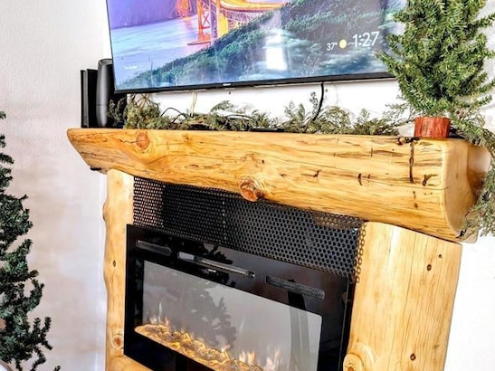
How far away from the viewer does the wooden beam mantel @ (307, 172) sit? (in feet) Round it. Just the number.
7

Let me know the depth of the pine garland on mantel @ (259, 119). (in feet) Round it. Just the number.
9

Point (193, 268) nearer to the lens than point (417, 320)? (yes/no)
No

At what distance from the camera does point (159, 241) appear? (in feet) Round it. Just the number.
10

